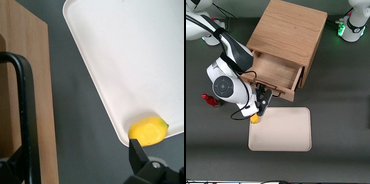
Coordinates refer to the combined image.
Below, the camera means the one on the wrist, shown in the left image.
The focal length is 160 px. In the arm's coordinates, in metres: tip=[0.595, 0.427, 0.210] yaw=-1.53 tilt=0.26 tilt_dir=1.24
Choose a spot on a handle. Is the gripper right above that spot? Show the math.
Handle: at (25, 107)
Spot straight below the gripper: (110, 105)
Offset right in the image ≈ -0.025 m
Offset up in the image ≈ 0.041 m
Image right, in the arm's axes = (cos(yaw), sin(yaw)) = (cos(-1.53), sin(-1.53)) = (0.041, -0.999)
Image up, in the arm's axes = (-sin(yaw), cos(yaw)) = (0.999, 0.041)
Move = offset right × image right + offset up × image up = -0.025 × (0.041, -0.999) + 0.041 × (0.999, 0.041) = (0.040, 0.027) m
New position = tip + move = (0.595, 0.427) + (0.040, 0.027) = (0.635, 0.454) m
Length of the move = √(0.040² + 0.027²) = 0.048 m
Lined up (within 0.02 m)? 0.048 ≥ 0.02, so no
